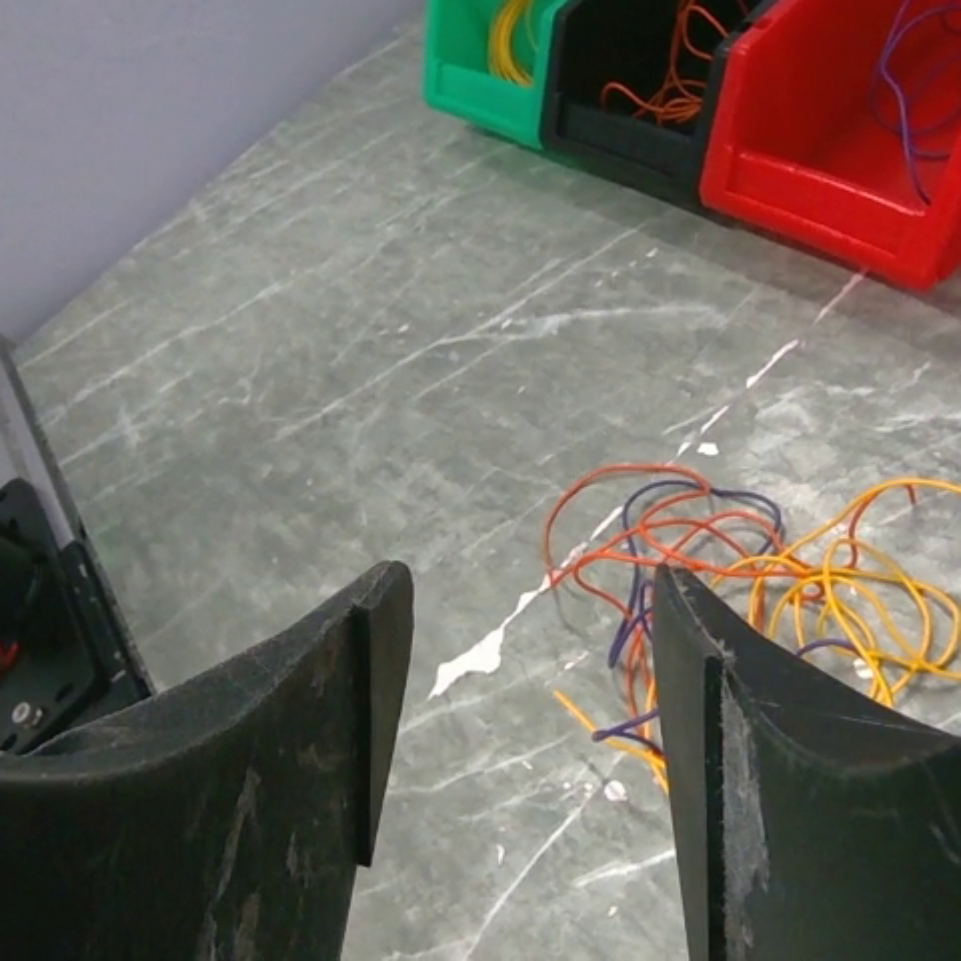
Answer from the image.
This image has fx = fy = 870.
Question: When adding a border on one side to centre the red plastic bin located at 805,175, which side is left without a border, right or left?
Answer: Left

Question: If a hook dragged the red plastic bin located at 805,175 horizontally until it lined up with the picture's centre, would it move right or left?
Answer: Left

